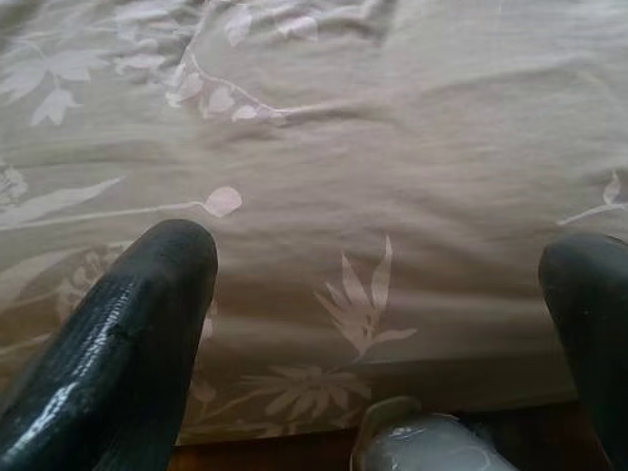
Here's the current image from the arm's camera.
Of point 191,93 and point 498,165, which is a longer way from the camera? point 191,93
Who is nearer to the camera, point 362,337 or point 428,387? point 362,337
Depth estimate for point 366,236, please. 28.0 centimetres
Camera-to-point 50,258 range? 28.8 centimetres
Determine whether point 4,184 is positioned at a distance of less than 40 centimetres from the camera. yes
